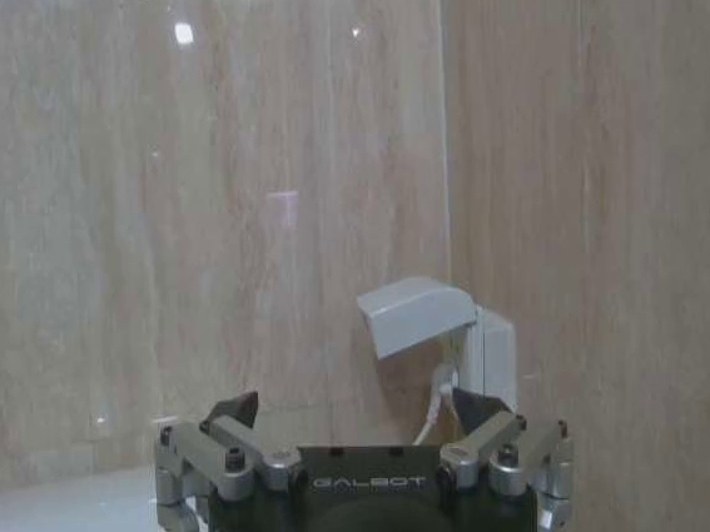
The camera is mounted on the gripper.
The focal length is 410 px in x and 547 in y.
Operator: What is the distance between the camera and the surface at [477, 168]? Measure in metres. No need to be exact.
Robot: About 0.48 m.
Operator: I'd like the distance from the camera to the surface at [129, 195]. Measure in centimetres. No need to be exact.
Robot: It's 48 cm away.
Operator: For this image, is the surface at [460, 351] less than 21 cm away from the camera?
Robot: no
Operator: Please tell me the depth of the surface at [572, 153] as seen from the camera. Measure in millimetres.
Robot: It's about 333 mm away.
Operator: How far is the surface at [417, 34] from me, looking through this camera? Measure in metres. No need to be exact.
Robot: Around 0.56 m.
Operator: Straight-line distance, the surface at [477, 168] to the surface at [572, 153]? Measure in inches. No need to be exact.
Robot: 6 in or so.
